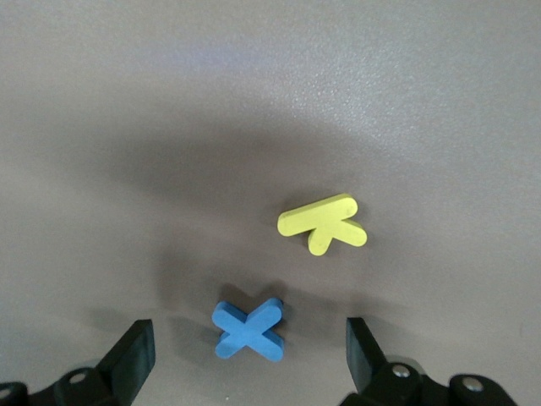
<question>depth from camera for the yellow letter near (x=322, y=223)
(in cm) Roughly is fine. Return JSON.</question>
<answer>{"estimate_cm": 13}</answer>
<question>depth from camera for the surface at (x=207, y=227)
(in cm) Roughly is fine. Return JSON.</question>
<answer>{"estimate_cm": 14}</answer>
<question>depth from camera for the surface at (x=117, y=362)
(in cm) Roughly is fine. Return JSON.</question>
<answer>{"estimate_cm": 11}</answer>
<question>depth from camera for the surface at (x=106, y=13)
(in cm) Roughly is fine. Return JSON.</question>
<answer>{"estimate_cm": 12}</answer>
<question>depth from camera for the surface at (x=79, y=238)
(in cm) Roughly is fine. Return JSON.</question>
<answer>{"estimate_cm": 15}</answer>
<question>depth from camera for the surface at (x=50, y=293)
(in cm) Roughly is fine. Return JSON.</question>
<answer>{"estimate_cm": 15}</answer>
